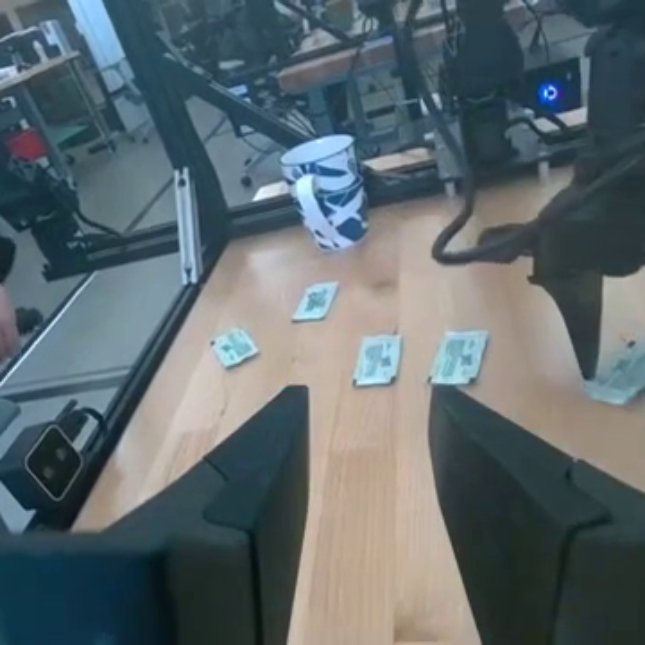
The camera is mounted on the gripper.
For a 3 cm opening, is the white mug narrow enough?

no

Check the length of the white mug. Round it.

about 12 cm

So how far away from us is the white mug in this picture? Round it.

about 61 cm

